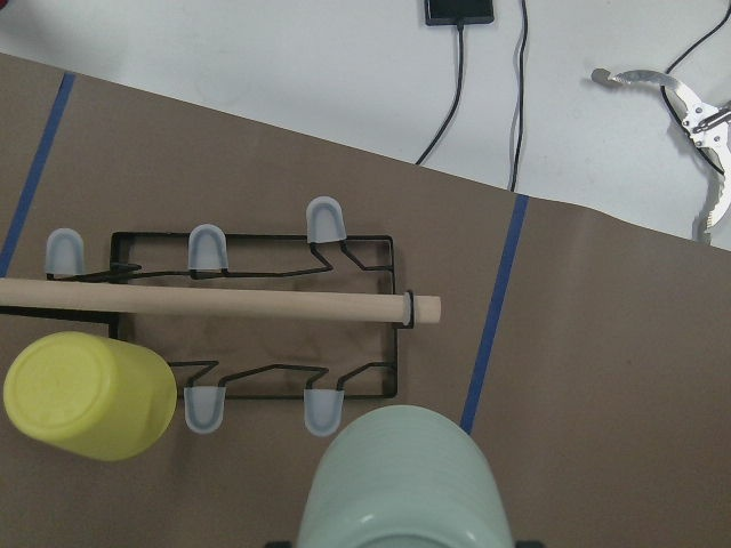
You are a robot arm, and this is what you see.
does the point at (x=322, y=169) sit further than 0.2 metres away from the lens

yes

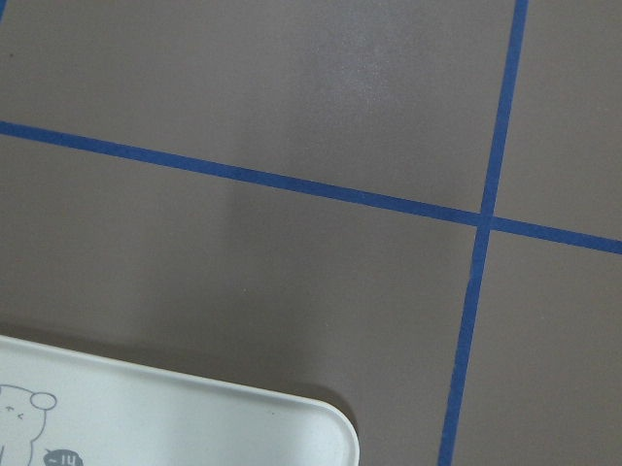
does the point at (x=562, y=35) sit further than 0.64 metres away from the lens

no

